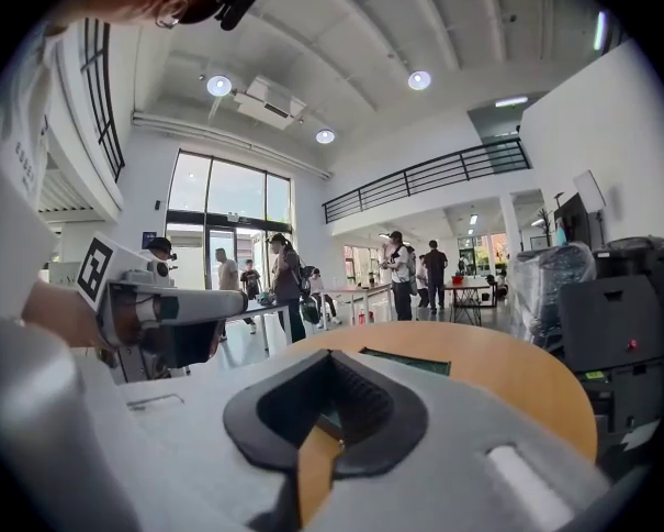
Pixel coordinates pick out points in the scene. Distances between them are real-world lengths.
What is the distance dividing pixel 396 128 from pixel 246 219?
488.6 centimetres

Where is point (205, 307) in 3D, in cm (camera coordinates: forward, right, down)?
(12.3, -11.1, 3.6)

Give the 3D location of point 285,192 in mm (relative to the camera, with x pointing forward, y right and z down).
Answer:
(4963, -1477, -2345)

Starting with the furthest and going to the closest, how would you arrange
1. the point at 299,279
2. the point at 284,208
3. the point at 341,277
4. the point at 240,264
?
1. the point at 341,277
2. the point at 284,208
3. the point at 240,264
4. the point at 299,279

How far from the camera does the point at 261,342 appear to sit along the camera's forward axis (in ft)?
7.938

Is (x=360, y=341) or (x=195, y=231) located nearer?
(x=360, y=341)

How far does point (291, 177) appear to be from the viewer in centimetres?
483.7

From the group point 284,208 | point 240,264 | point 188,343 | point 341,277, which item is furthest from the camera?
point 341,277

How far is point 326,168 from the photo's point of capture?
217.10 inches

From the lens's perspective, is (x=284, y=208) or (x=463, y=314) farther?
(x=284, y=208)

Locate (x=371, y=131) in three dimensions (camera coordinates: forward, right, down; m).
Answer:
(4.195, 1.216, -4.124)

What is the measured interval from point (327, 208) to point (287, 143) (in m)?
2.482

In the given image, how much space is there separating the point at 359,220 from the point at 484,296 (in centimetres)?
416.3

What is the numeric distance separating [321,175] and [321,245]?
8.187 ft

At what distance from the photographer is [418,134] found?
339.3 centimetres

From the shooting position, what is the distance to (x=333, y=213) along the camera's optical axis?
5.474 meters

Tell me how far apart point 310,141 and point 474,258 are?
322.57 inches

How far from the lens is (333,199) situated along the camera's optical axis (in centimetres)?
535.3

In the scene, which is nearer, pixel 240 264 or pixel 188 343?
pixel 188 343

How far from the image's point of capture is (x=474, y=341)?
50.0 cm

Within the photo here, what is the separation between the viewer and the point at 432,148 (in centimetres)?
323.6

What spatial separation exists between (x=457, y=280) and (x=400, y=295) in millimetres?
987

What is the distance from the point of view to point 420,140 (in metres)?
3.386
